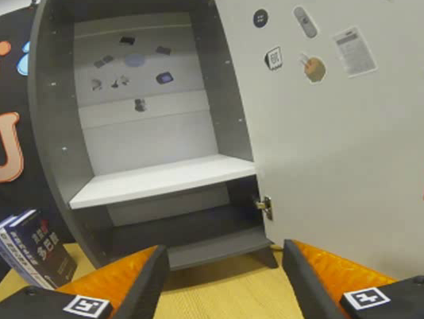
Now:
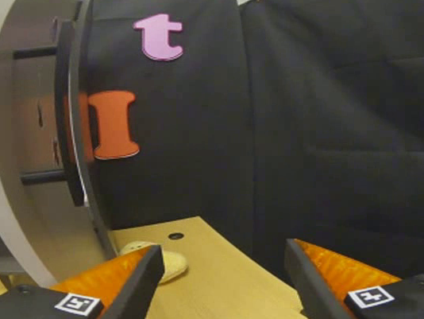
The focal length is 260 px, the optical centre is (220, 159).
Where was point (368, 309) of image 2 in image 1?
on the gripper
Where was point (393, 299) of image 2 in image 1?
on the gripper
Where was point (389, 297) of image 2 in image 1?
on the gripper
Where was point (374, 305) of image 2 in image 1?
on the gripper
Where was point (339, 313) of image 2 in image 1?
on the gripper
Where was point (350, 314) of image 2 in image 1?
on the gripper
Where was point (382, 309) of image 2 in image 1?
on the gripper
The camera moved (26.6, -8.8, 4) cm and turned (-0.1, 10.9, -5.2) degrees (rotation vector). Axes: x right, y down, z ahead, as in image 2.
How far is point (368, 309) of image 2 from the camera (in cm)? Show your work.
Same point in image 1: it moves with the camera, so can't triangulate
Depth by eye: about 6.8 cm
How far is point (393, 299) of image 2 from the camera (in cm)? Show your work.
Same point in image 1: it moves with the camera, so can't triangulate
Depth by eye: about 7.0 cm
